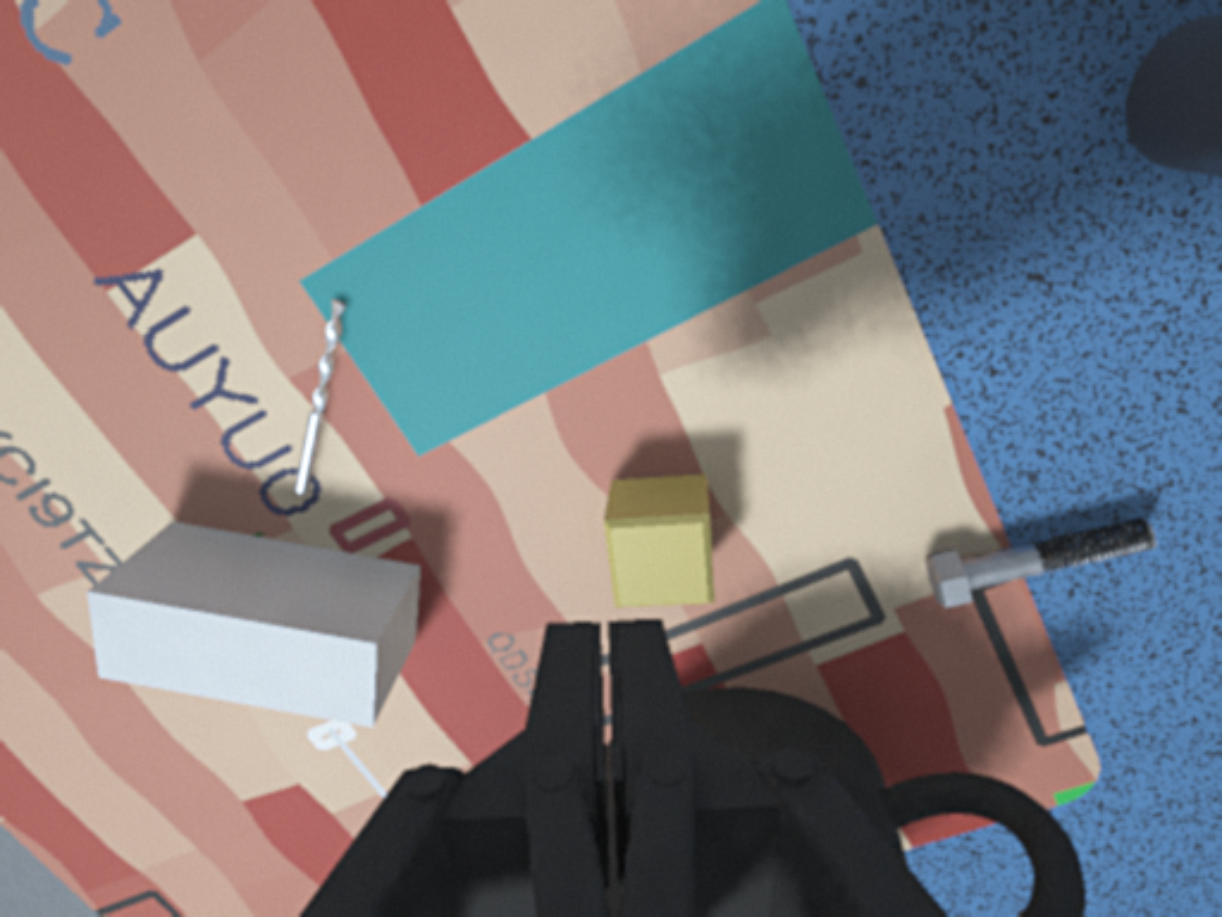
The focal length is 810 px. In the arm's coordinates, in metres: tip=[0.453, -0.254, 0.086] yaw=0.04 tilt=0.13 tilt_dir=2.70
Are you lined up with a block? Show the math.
Block: pixel (659, 540)
Going straight down, the gripper lands at: (627, 518)
Gap right in the picture ≈ 0.007 m
Gap up in the picture ≈ -0.004 m
Picture right, in the arm's axes = (cos(yaw), sin(yaw)) = (cos(0.04), sin(0.04)) = (0.999, 0.040)
Picture up, in the arm's axes = (-sin(yaw), cos(yaw)) = (-0.040, 0.999)
Move = gap right · picture right + gap up · picture up = 0.007 · (0.999, 0.040) + (-0.004) · (-0.040, 0.999) = (0.007, -0.004) m
Goal = tip + move = (0.453, -0.254) + (0.007, -0.004) = (0.460, -0.258) m
Distance to move = √(0.007² + (-0.004)²) = 0.008 m
Lined up (within 0.02 m)? 0.008 < 0.02, so yes
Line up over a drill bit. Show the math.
Drill bit: pixel (318, 402)
Going straight down, the gripper lands at: (627, 518)
Gap right in the picture ≈ -0.075 m
Gap up in the picture ≈ 0.020 m
Picture right, in the arm's axes = (cos(yaw), sin(yaw)) = (cos(0.04), sin(0.04)) = (0.999, 0.040)
Picture up, in the arm's axes = (-sin(yaw), cos(yaw)) = (-0.040, 0.999)
Move = gap right · picture right + gap up · picture up = -0.075 · (0.999, 0.040) + 0.020 · (-0.040, 0.999) = (-0.076, 0.017) m
Goal = tip + move = (0.453, -0.254) + (-0.076, 0.017) = (0.377, -0.237) m
Distance to move = √((-0.076)² + 0.017²) = 0.078 m
Lined up before moving (within 0.02 m)? 0.078 ≥ 0.02, so no
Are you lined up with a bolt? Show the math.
Bolt: pixel (1032, 557)
Going straight down, the gripper lands at: (627, 518)
Gap right in the picture ≈ 0.092 m
Gap up in the picture ≈ -0.015 m
Picture right, in the arm's axes = (cos(yaw), sin(yaw)) = (cos(0.04), sin(0.04)) = (0.999, 0.040)
Picture up, in the arm's axes = (-sin(yaw), cos(yaw)) = (-0.040, 0.999)
Move = gap right · picture right + gap up · picture up = 0.092 · (0.999, 0.040) + (-0.015) · (-0.040, 0.999) = (0.093, -0.011) m
Goal = tip + move = (0.453, -0.254) + (0.093, -0.011) = (0.546, -0.265) m
Distance to move = √(0.093² + (-0.011)²) = 0.094 m
Lined up (within 0.02 m)? 0.094 ≥ 0.02, so no
